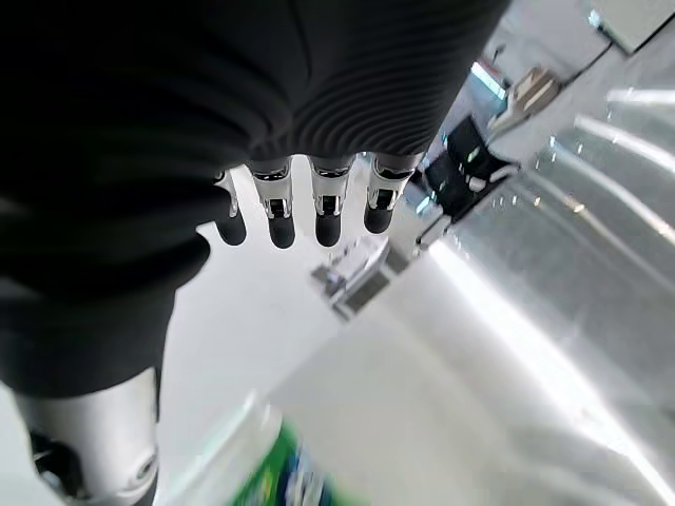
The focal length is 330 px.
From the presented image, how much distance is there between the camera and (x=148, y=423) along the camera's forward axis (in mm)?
66

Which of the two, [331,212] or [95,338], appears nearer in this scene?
[95,338]

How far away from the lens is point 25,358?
48 millimetres

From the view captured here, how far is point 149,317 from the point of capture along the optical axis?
5.5cm

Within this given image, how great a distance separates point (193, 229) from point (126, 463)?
0.046m

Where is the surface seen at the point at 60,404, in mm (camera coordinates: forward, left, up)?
(53, 41, -21)

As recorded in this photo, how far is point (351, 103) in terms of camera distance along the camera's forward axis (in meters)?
0.062

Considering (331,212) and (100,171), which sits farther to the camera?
(331,212)

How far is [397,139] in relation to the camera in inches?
3.17

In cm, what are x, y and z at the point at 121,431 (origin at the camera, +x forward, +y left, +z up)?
(6.0, 3.6, -2.9)

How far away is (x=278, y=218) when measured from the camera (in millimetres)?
161

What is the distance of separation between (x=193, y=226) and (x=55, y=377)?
3.1 cm

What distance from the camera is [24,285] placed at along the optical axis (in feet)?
0.149

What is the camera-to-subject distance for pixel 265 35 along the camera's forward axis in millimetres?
42

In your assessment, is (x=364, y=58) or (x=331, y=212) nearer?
(x=364, y=58)

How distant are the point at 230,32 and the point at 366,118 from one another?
36 millimetres

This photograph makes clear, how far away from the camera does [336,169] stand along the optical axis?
11.6 cm

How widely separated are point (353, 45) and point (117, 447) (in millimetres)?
78

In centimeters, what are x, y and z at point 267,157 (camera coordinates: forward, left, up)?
(7.9, 1.3, 2.7)
